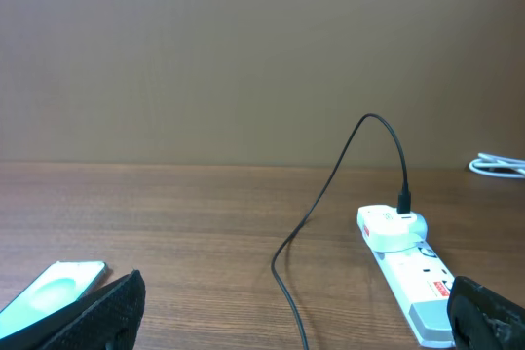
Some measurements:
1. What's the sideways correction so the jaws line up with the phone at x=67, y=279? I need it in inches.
10.0 left
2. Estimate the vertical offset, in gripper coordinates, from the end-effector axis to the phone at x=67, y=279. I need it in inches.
7.0 down
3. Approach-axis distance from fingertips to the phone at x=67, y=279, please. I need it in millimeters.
193
